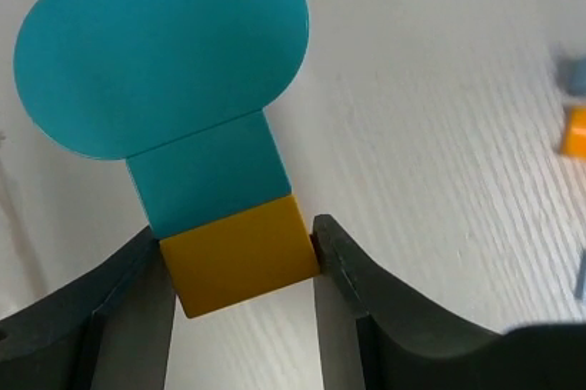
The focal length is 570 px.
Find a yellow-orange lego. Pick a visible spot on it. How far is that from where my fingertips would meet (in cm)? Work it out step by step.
Where the fingertips would meet: pixel (245, 228), depth ≈ 14.9 cm
Yellow-orange lego: pixel (232, 259), depth ≈ 12.5 cm
Forward = object depth − fingertip depth = 12.5 − 14.9 = -2.4 cm
Right of the fingertips ≈ -0.2 cm
Down from the fingertips ≈ 0.4 cm
Distance = √(forward² + right² + down²) = √((-2.4)² + (-0.2)² + 0.4²) = 2.4 cm
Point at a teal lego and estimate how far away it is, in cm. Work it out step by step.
Location: (220, 172)
Edge pixels: (141, 199), (277, 151)
Size in the image = √((277 − 141)² + (199 − 151)²) = 144 px
True size ≈ 3.1 cm
Depth = focal length × true size ÷ size in the image = 570 × 3.1 ÷ 144 = 12.3 cm
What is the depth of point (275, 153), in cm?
12.2
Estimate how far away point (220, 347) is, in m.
0.193
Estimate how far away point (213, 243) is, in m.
0.124
